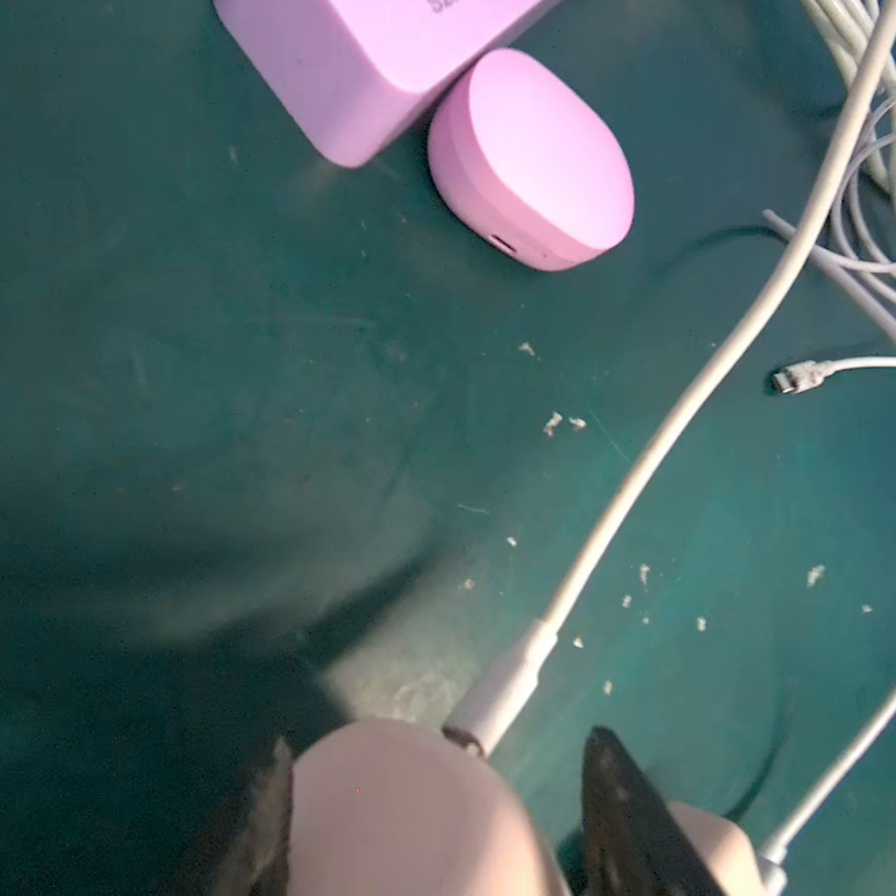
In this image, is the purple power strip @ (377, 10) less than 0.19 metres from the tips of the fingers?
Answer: Yes.
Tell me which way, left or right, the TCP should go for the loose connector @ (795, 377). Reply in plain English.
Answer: To bring the tool in line with the loose connector @ (795, 377), nudge it right.
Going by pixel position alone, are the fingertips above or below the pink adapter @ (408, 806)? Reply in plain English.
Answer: In the 2D image, the fingertips are above the pink adapter @ (408, 806).
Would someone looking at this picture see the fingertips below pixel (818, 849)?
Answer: No.
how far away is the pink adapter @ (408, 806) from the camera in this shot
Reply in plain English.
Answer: Seen from the camera, the pink adapter @ (408, 806) lies at a depth of 0.09 metres.
